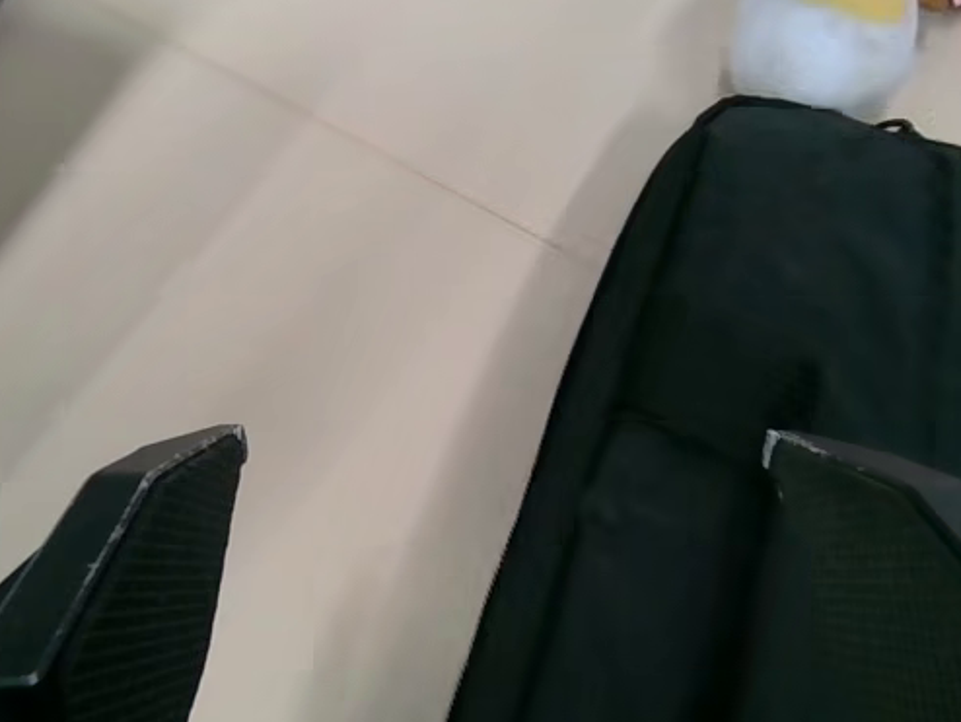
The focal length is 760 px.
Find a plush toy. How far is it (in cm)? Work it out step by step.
Location: (823, 37)
Edges: (740, 9), (915, 44)
Apparent size = sqrt((915 - 740)**2 + (44 - 9)**2) = 178 px
Real size ~ 6.3 cm
Distance = focal length * real size / apparent size = 760 * 6.3 / 178 = 26.9 cm
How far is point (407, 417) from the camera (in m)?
0.219
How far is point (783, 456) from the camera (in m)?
0.101
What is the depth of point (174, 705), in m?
0.077
